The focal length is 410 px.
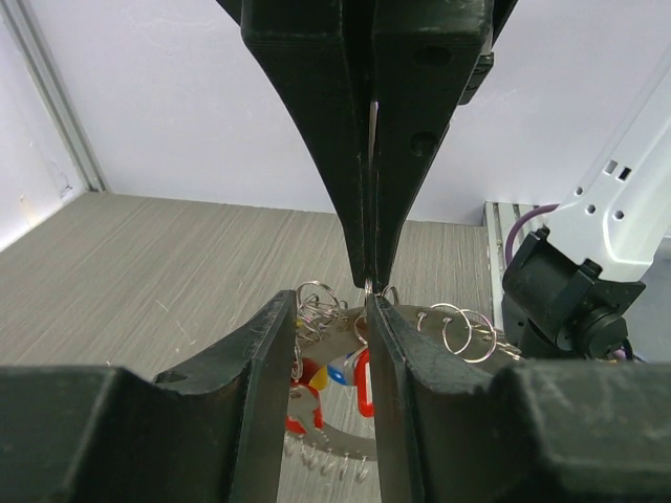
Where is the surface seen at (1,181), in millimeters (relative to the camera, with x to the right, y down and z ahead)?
(-523, -112, 635)

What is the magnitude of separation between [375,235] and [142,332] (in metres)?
0.412

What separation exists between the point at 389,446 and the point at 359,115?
0.081 metres

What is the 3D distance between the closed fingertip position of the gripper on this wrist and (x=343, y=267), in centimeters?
39.3

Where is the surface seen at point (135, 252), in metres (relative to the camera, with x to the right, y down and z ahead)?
(-0.292, -0.002, 0.596)

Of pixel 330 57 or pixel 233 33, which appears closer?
pixel 330 57

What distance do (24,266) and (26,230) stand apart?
124mm

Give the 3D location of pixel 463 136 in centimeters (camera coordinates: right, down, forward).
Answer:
(18.6, -16.9, 59.3)

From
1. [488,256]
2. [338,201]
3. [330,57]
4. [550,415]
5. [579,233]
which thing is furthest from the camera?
[488,256]

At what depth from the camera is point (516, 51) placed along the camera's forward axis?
51.4 centimetres

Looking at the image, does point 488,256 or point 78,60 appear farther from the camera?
point 78,60

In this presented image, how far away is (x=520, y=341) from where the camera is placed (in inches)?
14.77

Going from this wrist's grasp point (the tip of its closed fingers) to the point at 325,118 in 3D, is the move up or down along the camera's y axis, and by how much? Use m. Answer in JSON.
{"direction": "up", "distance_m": 0.052}

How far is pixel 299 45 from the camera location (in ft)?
0.277

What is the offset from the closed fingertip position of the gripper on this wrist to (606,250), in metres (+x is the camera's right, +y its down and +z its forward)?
(0.183, -0.019, 0.122)

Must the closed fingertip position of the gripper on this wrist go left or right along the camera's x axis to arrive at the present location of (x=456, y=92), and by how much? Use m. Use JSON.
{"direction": "right", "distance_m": 0.030}

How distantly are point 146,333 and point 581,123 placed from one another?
61.7 cm

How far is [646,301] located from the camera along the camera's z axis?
0.465m

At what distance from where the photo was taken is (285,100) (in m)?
0.103

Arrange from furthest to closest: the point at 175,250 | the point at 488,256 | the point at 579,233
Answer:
the point at 175,250 → the point at 488,256 → the point at 579,233

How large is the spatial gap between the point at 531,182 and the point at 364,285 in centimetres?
54.1

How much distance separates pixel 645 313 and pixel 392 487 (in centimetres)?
49.1

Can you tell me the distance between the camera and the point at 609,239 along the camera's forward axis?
10.66 inches

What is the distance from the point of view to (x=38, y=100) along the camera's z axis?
678mm

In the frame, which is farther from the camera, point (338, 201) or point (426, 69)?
point (338, 201)

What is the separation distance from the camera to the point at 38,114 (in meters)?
0.681

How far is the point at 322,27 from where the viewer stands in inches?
3.21
